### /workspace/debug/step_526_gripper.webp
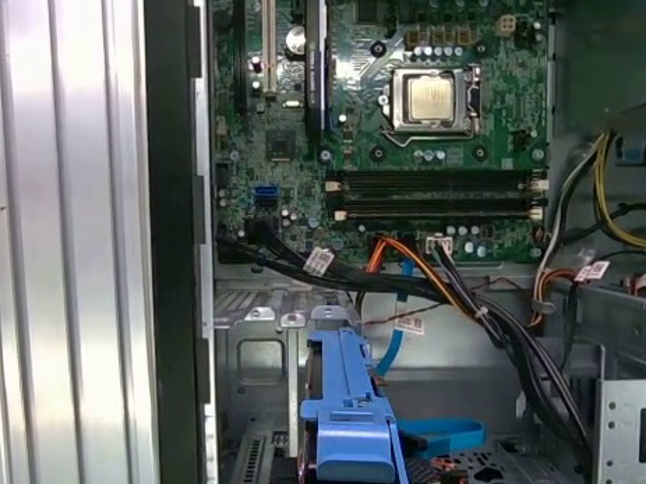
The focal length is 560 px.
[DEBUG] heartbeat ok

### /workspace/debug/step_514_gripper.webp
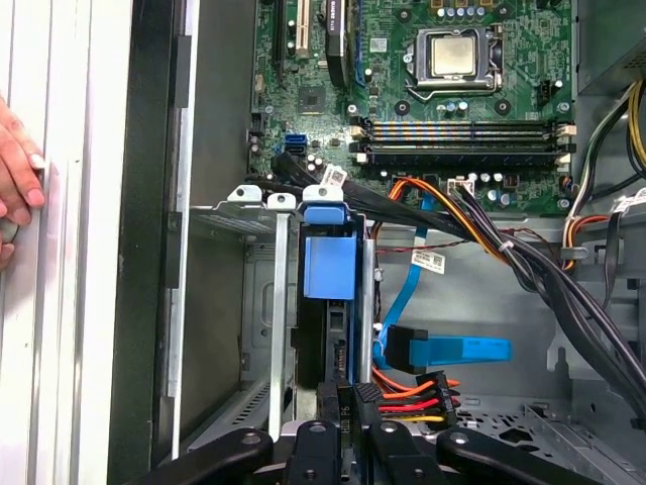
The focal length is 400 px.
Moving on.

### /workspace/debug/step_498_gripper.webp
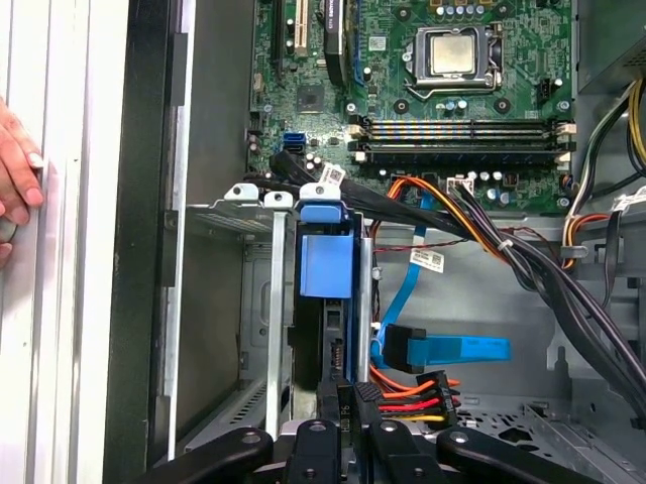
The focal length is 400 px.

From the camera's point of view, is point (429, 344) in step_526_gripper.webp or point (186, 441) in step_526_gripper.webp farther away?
Point (429, 344) in step_526_gripper.webp
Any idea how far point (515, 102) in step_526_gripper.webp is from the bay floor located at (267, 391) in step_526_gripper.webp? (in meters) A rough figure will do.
0.29 meters
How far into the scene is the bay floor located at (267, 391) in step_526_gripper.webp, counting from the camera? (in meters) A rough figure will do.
0.43 meters
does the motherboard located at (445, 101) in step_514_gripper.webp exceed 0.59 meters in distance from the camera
No
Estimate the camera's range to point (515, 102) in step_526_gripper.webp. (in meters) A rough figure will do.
0.42 meters
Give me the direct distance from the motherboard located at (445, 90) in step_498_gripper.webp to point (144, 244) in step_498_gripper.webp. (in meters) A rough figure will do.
0.25 meters
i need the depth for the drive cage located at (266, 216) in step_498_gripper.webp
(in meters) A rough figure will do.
0.19 meters
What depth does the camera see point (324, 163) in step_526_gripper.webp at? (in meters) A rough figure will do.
0.41 meters
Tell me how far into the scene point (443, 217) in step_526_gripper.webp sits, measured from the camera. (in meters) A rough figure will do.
0.41 meters
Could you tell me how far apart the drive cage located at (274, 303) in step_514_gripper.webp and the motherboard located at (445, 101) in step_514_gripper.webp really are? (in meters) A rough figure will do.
0.22 meters
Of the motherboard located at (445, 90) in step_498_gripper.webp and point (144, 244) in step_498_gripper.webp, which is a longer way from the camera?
The motherboard located at (445, 90) in step_498_gripper.webp
